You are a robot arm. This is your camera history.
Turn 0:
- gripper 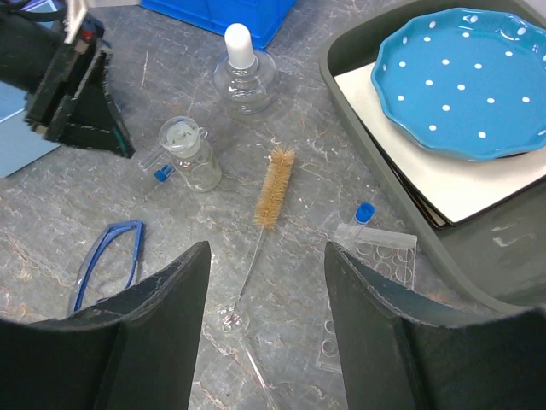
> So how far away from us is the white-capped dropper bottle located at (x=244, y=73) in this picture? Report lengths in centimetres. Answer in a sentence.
The distance between the lens and the white-capped dropper bottle located at (x=244, y=73) is 37.2 cm.
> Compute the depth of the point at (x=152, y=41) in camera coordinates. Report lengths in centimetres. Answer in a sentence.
Relative to the camera, the point at (x=152, y=41) sits at a depth of 48.5 cm.
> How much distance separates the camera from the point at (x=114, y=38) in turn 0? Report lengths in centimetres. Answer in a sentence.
By my estimate, the point at (x=114, y=38) in turn 0 is 49.2 cm from the camera.
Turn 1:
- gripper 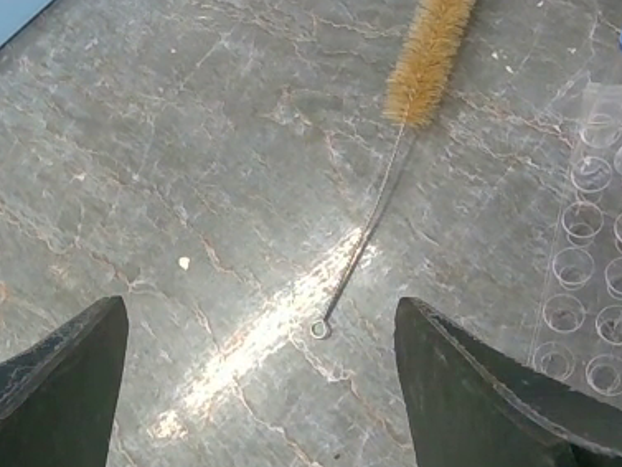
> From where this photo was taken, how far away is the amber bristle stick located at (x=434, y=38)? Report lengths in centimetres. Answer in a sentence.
From where the picture was taken, the amber bristle stick located at (x=434, y=38) is about 31.6 cm away.
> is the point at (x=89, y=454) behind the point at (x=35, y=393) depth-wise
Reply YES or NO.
YES.
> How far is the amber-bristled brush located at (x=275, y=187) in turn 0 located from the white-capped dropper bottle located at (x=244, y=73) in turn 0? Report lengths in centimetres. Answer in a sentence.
The Euclidean distance from the amber-bristled brush located at (x=275, y=187) in turn 0 to the white-capped dropper bottle located at (x=244, y=73) in turn 0 measures 13.3 cm.
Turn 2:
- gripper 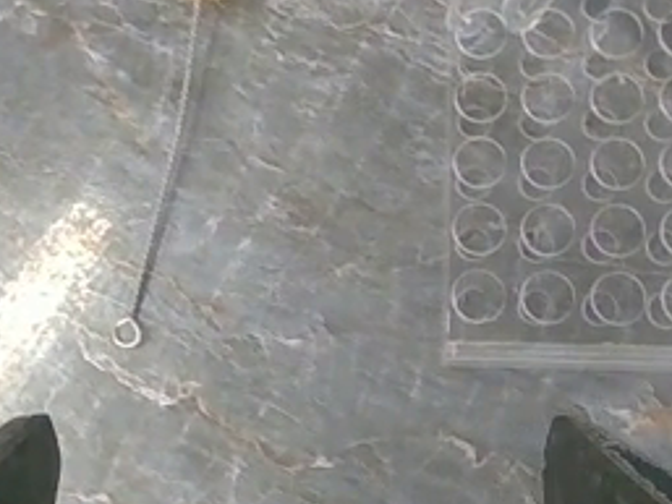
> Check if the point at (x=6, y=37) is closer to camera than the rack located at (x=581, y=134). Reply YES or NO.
NO.
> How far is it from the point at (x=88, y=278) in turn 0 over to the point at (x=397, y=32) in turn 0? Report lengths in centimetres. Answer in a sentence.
The direct distance between the point at (x=88, y=278) in turn 0 and the point at (x=397, y=32) in turn 0 works out to 43.8 cm.
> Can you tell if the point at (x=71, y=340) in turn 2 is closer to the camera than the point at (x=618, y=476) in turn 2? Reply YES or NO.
NO.
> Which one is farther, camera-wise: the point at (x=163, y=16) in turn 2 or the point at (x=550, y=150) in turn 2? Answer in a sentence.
As for the point at (x=163, y=16) in turn 2 and the point at (x=550, y=150) in turn 2, the farther away is the point at (x=163, y=16) in turn 2.
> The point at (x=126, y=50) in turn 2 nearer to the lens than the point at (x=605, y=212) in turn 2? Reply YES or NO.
NO.
